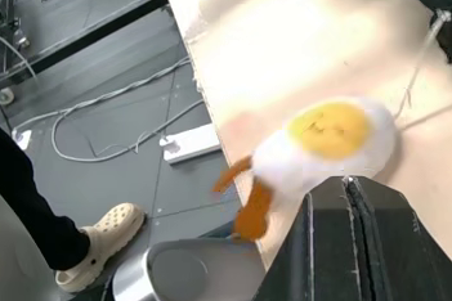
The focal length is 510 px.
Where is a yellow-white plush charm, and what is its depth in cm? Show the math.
Location: (344, 136)
Edges: (252, 189), (391, 114)
Apparent size = √((391 − 252)² + (189 − 114)²) = 158 px
Physical size ≈ 9.1 cm
Depth = focal length × physical size ÷ apparent size = 510 × 9.1 ÷ 158 = 29.4 cm
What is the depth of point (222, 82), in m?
0.414
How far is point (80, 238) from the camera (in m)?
1.131
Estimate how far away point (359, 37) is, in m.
0.385
